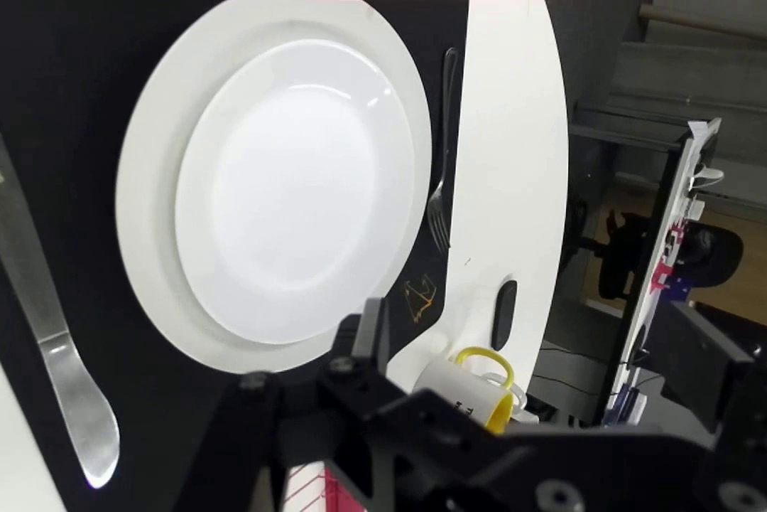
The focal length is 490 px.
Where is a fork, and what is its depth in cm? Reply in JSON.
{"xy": [438, 222], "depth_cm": 47.6}
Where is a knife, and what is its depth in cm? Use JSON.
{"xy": [91, 424], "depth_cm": 25.8}
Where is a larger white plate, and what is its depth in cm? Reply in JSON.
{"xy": [246, 27], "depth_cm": 23.9}
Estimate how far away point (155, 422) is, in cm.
29.0
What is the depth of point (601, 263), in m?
3.092
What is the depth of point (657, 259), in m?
2.121
